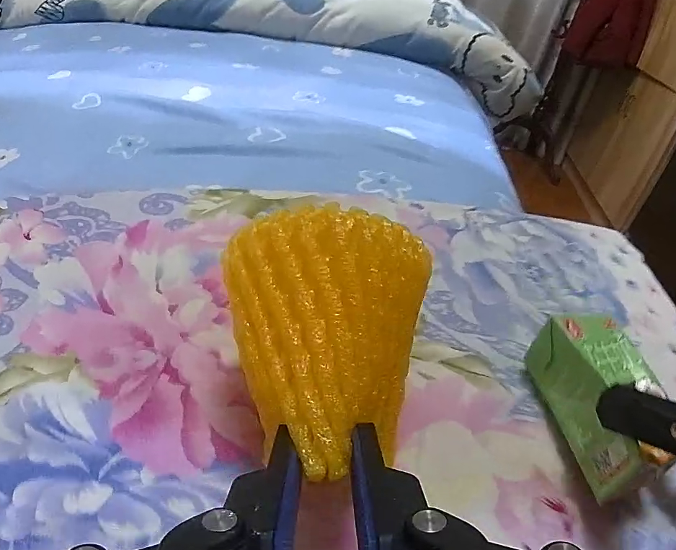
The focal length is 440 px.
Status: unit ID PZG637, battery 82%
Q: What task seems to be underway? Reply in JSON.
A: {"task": "grasping the yellow foam mesh sleeve"}
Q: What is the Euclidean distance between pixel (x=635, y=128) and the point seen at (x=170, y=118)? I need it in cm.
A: 179.8 cm.
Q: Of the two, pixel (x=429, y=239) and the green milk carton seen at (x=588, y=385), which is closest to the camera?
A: The green milk carton seen at (x=588, y=385).
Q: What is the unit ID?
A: PZG637
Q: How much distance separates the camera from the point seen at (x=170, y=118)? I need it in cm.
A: 43.4 cm.
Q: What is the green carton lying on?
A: The green carton is lying on the floral cloth.
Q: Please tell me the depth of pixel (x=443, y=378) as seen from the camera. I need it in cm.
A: 19.4 cm.
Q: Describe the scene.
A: A gripper is at a yellow foam mesh sleeve on a surface covered with a pink and blue floral cloth. A small green carton lies to the right. Behind is a bed with light blue patterned bedding, and some wooden furniture stands at the upper right.
